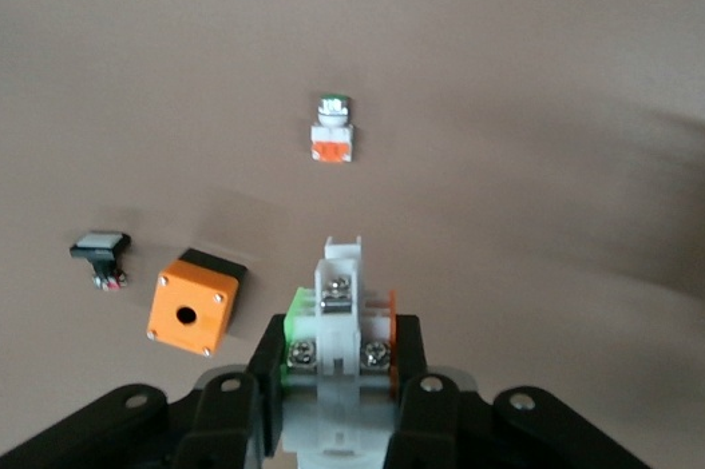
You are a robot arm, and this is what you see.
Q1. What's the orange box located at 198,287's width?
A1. 7.8 centimeters

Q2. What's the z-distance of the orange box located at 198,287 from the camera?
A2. 51.0 centimeters

